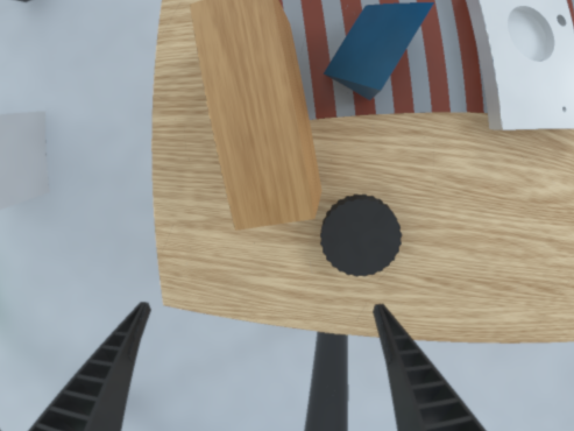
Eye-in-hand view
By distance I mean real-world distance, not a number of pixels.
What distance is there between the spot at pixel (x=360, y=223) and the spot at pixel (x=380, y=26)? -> 14 cm.
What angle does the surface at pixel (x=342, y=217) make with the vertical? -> 90 degrees.
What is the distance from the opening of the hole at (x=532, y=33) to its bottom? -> 1 cm.
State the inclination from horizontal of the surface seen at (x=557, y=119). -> 0 degrees.
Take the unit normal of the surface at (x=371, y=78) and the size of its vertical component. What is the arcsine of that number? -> 33 degrees.
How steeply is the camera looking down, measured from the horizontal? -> 72 degrees.
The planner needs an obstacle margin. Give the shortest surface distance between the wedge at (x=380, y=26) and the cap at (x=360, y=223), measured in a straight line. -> 7 cm.
